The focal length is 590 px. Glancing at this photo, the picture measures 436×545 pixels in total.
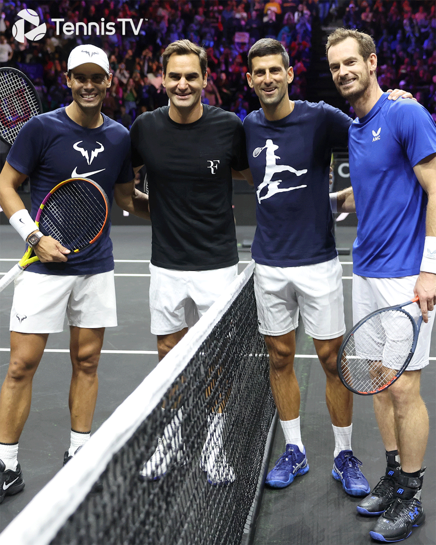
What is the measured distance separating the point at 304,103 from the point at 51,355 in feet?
9.58

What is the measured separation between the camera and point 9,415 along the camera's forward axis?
270 cm

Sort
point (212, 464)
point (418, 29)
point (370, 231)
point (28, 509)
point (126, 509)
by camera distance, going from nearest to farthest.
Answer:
1. point (28, 509)
2. point (126, 509)
3. point (212, 464)
4. point (370, 231)
5. point (418, 29)

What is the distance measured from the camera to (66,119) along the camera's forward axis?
2.74 meters

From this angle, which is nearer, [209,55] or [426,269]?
[426,269]

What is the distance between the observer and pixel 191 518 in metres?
1.58

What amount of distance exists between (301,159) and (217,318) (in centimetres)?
107

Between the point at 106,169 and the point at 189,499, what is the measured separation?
67.3 inches

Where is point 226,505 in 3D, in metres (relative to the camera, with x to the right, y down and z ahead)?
(0.03, 0.80, 2.03)

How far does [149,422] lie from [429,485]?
6.45 ft

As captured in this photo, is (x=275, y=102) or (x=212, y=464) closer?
(x=212, y=464)

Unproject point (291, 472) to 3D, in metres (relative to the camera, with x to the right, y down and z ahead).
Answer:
(0.35, 0.95, 2.80)

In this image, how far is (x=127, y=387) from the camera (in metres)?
3.95

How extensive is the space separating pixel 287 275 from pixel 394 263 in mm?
544

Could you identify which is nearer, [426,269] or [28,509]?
[28,509]

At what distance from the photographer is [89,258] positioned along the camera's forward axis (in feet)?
9.18

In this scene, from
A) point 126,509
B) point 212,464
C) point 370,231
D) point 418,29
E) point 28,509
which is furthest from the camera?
point 418,29

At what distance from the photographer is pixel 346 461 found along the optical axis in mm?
2779

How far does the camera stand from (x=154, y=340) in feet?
16.2

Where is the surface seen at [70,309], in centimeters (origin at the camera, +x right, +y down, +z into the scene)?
(-72, 18, 287)

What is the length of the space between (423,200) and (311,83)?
11980 mm

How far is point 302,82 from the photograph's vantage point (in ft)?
43.8

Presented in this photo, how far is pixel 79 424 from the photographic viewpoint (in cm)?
285
